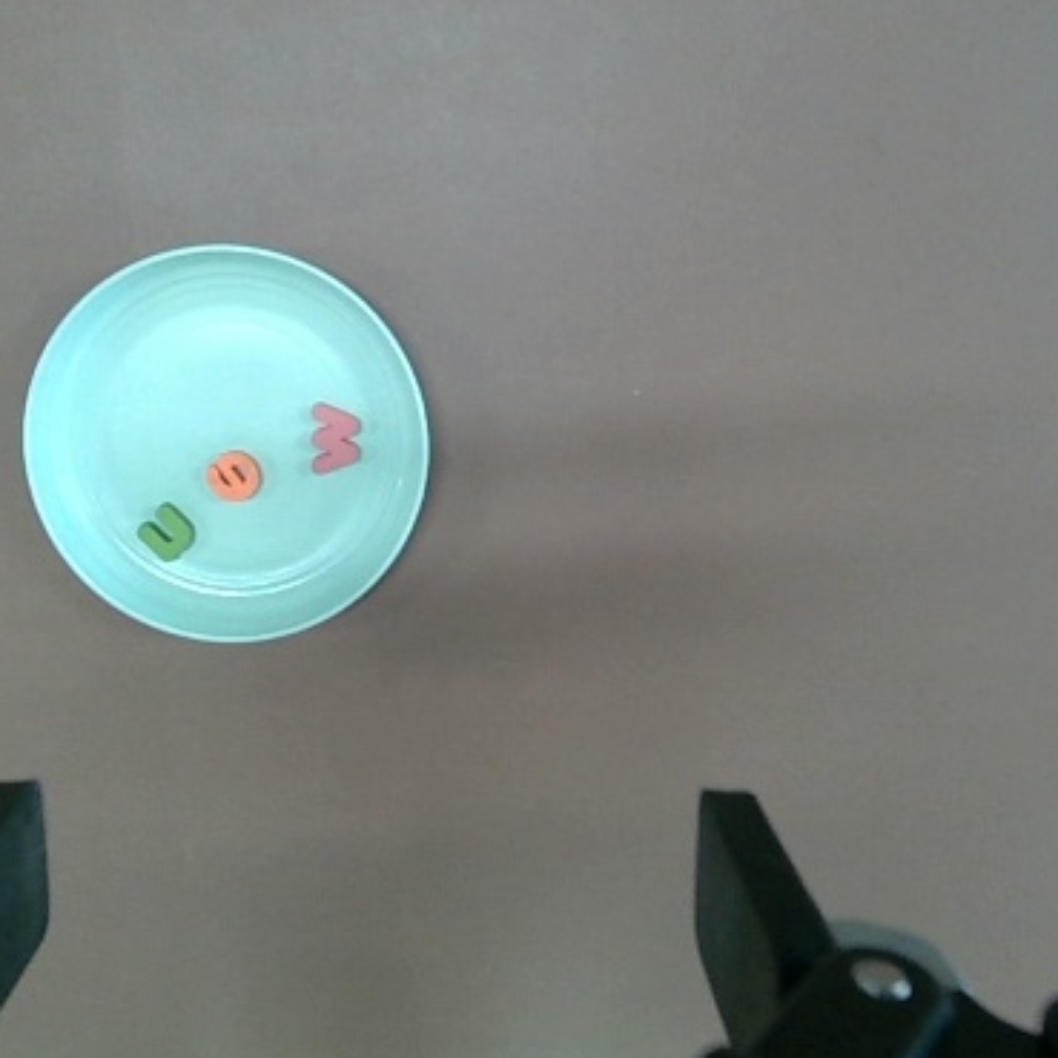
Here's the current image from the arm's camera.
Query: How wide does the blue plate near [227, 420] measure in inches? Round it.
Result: 8
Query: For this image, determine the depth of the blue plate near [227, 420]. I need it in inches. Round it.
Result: 22
